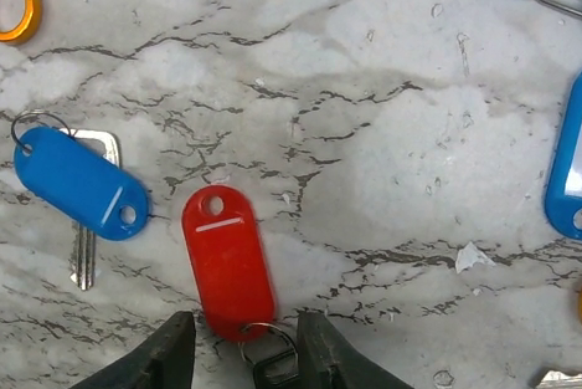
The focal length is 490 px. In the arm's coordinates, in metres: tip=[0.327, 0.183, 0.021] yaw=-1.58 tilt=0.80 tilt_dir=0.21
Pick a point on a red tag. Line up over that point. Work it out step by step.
Red tag: pixel (230, 260)
Going straight down, the gripper lands at: (247, 319)
Offset right in the image: about -0.004 m
Offset up in the image: about 0.019 m
Image right, in the arm's axes = (cos(yaw), sin(yaw)) = (cos(-1.58), sin(-1.58)) = (-0.009, -1.000)
Image up, in the arm's axes = (-sin(yaw), cos(yaw)) = (1.000, -0.009)
Move = offset right * image right + offset up * image up = -0.004 * (-0.009, -1.000) + 0.019 * (1.000, -0.009) = (0.019, 0.004) m
New position = tip + move = (0.327, 0.183) + (0.019, 0.004) = (0.346, 0.187) m
Length of the move = sqrt(0.019^2 + 0.004^2) = 0.019 m
Lined up to begin with (within 0.02 m)? 0.019 < 0.02, so yes
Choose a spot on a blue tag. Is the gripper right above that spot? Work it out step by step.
Blue tag: pixel (81, 184)
Going straight down, the gripper lands at: (247, 319)
Offset right in the image: about -0.052 m
Offset up in the image: about 0.043 m
Image right, in the arm's axes = (cos(yaw), sin(yaw)) = (cos(-1.58), sin(-1.58)) = (-0.009, -1.000)
Image up, in the arm's axes = (-sin(yaw), cos(yaw)) = (1.000, -0.009)
Move = offset right * image right + offset up * image up = -0.052 * (-0.009, -1.000) + 0.043 * (1.000, -0.009) = (0.043, 0.052) m
New position = tip + move = (0.327, 0.183) + (0.043, 0.052) = (0.370, 0.235) m
Length of the move = sqrt(0.043^2 + 0.052^2) = 0.067 m
Lined up (within 0.02 m)? 0.067 >= 0.02, so no
